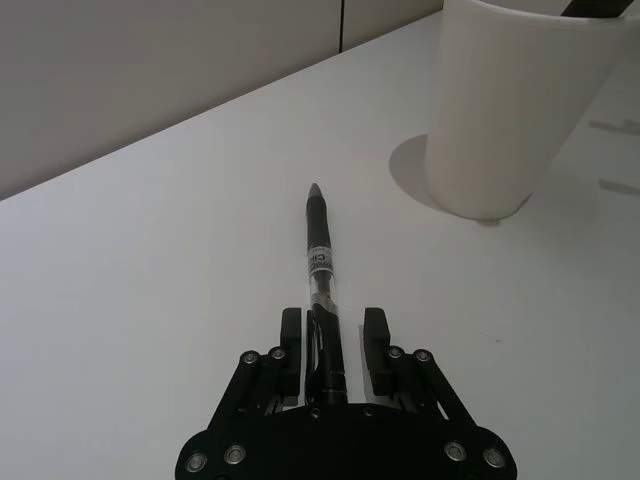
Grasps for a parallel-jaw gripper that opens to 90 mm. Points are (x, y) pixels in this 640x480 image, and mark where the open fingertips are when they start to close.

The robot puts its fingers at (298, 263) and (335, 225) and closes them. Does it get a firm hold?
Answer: No

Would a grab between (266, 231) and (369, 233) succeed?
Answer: Yes

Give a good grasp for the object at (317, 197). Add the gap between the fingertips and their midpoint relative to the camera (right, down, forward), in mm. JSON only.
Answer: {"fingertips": [[285, 245], [349, 242]], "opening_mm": 35, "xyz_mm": [0, 1, 216]}

